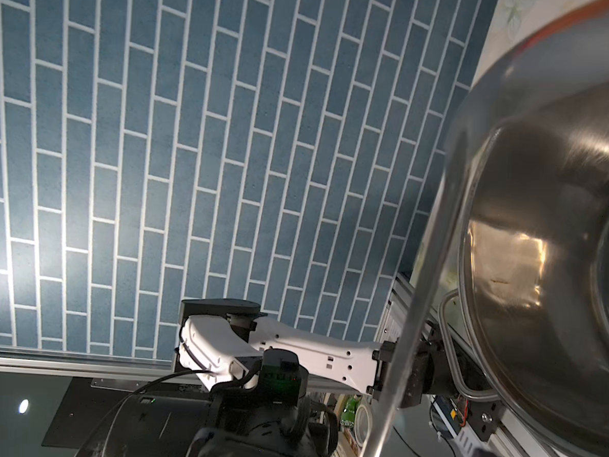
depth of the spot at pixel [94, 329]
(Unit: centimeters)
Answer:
About 74.6cm from the camera.
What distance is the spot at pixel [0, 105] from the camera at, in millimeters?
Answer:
About 637mm.
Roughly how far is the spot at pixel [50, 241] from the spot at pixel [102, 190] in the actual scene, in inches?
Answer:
It's about 5.3in.
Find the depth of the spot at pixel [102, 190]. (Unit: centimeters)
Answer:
Maybe 68.3cm.
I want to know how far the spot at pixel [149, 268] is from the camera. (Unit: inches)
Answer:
It's roughly 28.7in from the lens.
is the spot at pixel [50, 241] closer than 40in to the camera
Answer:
yes
